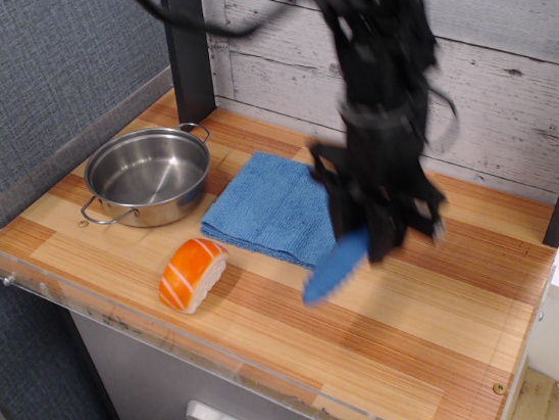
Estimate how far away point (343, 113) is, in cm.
34.8
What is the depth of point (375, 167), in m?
0.363
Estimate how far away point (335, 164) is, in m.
0.390
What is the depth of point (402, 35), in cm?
30.7
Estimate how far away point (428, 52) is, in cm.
33.8
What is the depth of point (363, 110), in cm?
34.6
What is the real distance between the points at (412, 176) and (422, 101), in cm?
4.5
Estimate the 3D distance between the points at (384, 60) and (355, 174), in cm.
7.9
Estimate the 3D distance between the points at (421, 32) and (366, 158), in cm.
7.8
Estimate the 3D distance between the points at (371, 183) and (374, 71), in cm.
7.1
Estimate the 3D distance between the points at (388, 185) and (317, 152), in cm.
5.7
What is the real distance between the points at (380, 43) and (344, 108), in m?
0.041
